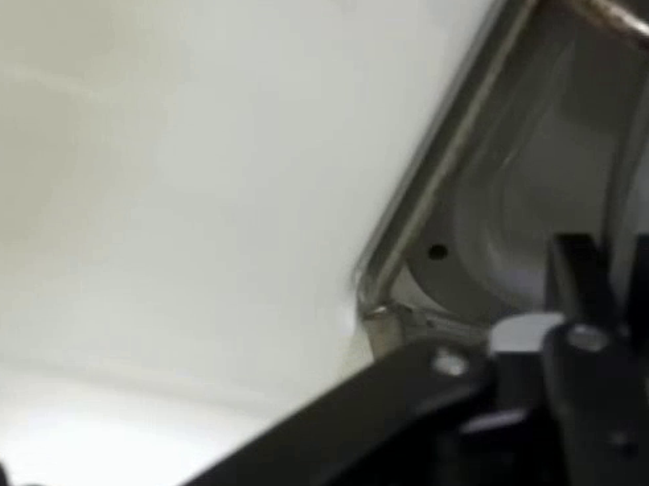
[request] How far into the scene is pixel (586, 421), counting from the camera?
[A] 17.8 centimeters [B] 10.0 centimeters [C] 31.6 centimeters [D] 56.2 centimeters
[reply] B
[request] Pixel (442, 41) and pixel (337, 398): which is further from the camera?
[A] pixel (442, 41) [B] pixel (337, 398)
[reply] A
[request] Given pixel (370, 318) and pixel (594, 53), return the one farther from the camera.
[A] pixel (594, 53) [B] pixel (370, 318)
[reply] B
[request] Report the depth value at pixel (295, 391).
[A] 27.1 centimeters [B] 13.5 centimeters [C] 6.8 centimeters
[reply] A
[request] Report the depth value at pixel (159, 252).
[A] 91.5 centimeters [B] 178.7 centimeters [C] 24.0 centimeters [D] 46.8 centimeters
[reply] C
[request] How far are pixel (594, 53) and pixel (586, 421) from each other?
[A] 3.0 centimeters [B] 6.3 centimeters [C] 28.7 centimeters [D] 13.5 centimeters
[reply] D
